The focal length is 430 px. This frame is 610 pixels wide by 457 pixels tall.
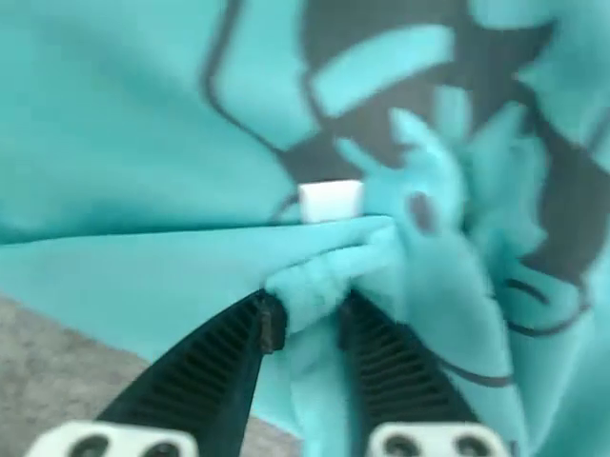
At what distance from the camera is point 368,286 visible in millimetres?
116

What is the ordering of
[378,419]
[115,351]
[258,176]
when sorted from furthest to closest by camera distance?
[115,351] > [258,176] > [378,419]

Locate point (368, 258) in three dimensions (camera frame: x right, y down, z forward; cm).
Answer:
(1.4, 0.8, 11.3)

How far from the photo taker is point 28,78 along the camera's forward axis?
0.317 ft

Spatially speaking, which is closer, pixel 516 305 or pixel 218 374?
pixel 218 374

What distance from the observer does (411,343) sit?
102 mm

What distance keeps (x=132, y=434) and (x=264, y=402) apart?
61mm

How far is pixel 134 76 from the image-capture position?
0.098 m

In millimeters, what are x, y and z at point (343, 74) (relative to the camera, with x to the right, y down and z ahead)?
(7, -36, 99)

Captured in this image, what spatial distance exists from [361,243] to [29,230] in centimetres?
8.6

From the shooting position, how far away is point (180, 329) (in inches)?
4.74

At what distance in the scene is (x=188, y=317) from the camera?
0.119 meters

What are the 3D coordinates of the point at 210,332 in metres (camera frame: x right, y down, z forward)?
(-0.025, 0.025, 0.103)

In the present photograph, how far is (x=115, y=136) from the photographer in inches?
4.05

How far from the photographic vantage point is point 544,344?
0.116 meters

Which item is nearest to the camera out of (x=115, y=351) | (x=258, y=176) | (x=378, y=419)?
(x=378, y=419)

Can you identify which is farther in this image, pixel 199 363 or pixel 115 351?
pixel 115 351

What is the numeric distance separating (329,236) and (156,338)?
5.7 cm

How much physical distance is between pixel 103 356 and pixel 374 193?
95mm

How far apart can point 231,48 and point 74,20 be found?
33 millimetres

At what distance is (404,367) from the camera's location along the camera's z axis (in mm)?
95

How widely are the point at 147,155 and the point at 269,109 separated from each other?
3.2cm

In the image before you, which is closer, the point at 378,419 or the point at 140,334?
the point at 378,419
